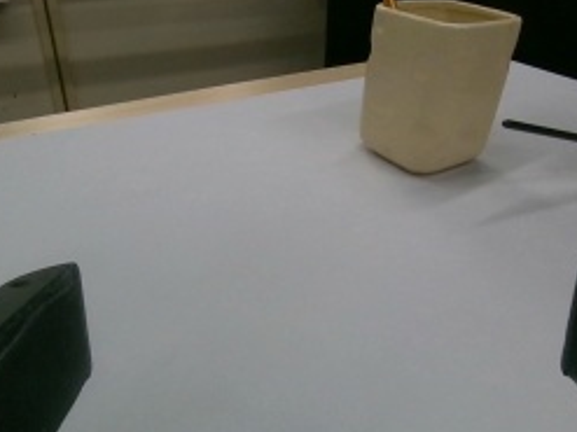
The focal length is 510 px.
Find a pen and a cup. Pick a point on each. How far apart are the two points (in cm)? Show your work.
Pen: at (564, 136), depth ≈ 40.8 cm
Cup: at (438, 80), depth ≈ 34.0 cm
Offset in the image plane ≈ 12.6 cm
Depth offset = 40.8 − 34.0 = 6.8 cm
Total distance = √(offset in the image plane² + depth offset²) = √(12.6² + 6.8²) = 14.3 cm
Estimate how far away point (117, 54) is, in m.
1.47
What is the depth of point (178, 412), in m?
0.21
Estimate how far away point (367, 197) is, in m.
0.36
